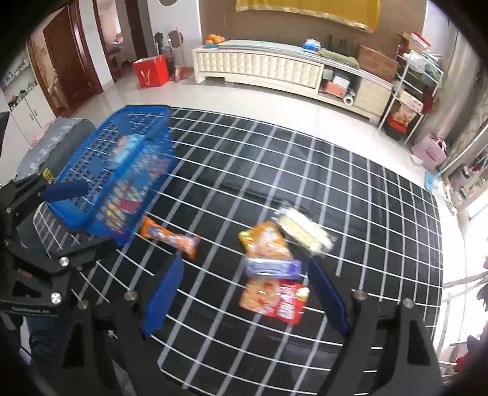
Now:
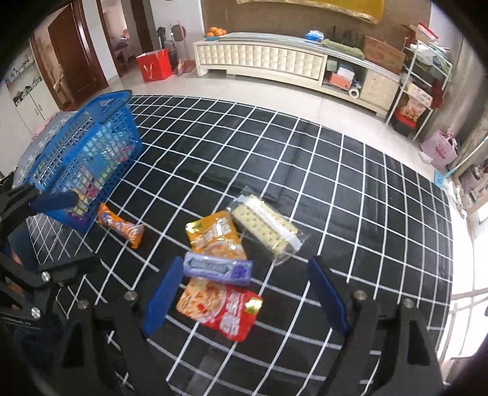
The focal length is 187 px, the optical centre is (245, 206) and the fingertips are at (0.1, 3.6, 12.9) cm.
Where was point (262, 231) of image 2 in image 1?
[302, 236]
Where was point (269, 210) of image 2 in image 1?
[305, 219]
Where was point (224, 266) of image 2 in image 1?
[280, 265]
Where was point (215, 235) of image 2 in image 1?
[265, 241]
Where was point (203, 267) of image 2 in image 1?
[263, 268]
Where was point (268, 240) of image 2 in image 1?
[308, 243]
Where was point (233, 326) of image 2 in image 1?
[289, 312]
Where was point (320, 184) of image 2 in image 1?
[334, 195]
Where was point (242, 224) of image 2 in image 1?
[287, 231]
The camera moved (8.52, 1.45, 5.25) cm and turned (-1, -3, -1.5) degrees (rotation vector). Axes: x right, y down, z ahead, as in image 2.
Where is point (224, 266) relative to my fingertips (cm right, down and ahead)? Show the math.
Same point in image 1: (280, 265)
Lens distortion: small
With the camera's turn undone = (280, 265) rotated by (1, 3, 1.5) degrees = (288, 263)
Shift in x = 288 - 224 = 64 px
Pixels from centre = 288 - 245 = 43 px
Depth = (focal length * move right - pixels from centre * move ahead) / shift = (187 * 8.52 - 43 * 5.25) / 64 = (1593.24 - 225.75) / 64 = 1367.49 / 64 = 21.4 cm
Right of the camera ≈ -2.4 cm
Down from the camera ≈ 7.1 cm
From the fingertips = (right, down, depth) - fingertips = (-2.4, 7.1, 21.4) - (0.1, 3.6, 12.9) = (-2.5, 3.5, 8.5) cm
Between the fingers? no
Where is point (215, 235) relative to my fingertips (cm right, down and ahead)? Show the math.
Same point in image 1: (265, 241)
Lens distortion: small
With the camera's turn undone = (265, 241) rotated by (1, 3, 1.5) degrees = (274, 239)
Shift in x = 274 - 215 = 59 px
Pixels from centre = 274 - 245 = 29 px
Depth = (focal length * move right - pixels from centre * move ahead) / shift = (187 * 8.52 - 29 * 5.25) / 59 = (1593.24 - 152.25) / 59 = 1440.99 / 59 = 24.4 cm
Right of the camera = (x - centre x) * depth / focal length = (215 - 245) * 24.4 / 187 = -3.9 cm
Down from the camera = (y - centre y) * depth / focal length = (235 - 206) * 24.4 / 187 = 3.8 cm
From the fingertips = (right, down, depth) - fingertips = (-3.9, 3.8, 24.4) - (0.1, 3.6, 12.9) = (-4.0, 0.2, 11.5) cm
Between the fingers? no
